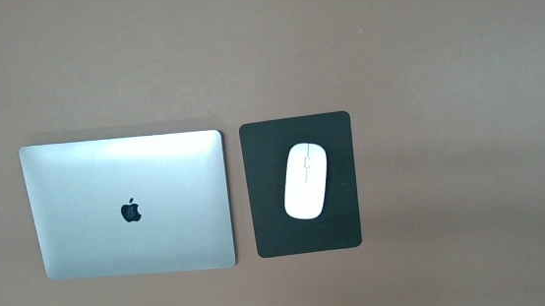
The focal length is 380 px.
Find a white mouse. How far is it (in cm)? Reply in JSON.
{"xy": [304, 189], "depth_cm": 55.2}
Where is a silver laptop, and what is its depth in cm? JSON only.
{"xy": [123, 206], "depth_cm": 57.9}
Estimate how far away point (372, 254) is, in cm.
60.1
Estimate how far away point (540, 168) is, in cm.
57.2
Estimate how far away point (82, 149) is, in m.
0.56
